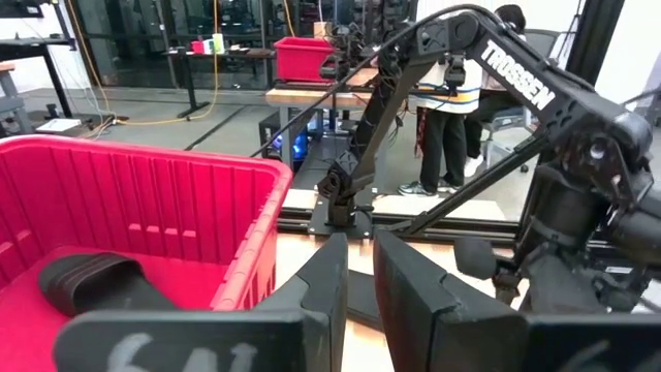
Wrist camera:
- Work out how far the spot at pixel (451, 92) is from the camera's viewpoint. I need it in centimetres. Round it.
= 187
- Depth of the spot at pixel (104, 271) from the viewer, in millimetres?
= 472
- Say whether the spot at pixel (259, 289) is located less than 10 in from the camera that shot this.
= no
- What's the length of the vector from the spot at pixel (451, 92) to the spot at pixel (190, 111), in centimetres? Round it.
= 337
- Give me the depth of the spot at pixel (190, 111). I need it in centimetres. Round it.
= 415
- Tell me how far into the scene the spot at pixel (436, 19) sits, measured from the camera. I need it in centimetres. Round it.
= 43
